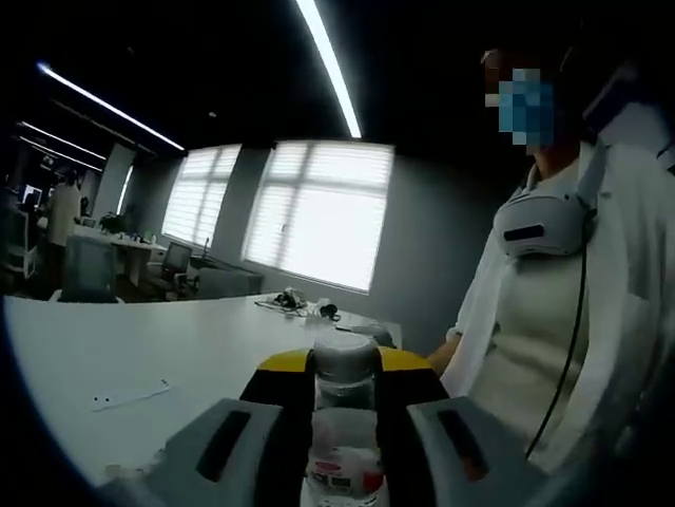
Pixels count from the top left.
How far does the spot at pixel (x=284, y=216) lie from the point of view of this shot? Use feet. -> I'd say 9.1 feet.
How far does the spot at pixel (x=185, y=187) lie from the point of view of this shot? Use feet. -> I'd say 11.0 feet.
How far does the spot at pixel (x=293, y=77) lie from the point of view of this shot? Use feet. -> I'd say 6.1 feet.
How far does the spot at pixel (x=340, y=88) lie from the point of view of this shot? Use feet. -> I'd say 5.1 feet.
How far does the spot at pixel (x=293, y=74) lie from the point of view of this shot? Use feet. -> I'd say 5.9 feet.
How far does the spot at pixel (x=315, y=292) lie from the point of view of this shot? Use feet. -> I'd say 8.2 feet.
